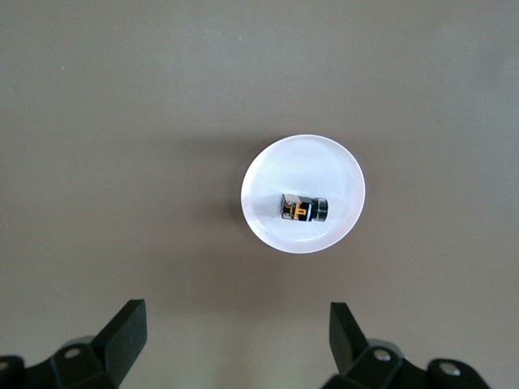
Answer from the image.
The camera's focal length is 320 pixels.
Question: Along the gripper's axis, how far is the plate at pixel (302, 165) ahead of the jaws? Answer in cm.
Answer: 31.5 cm.

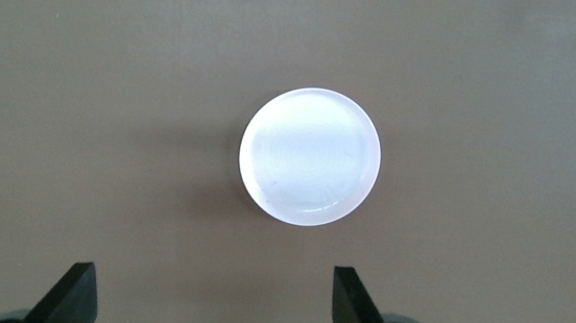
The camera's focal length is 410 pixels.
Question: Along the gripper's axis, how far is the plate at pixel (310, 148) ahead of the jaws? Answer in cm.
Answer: 38.1 cm.

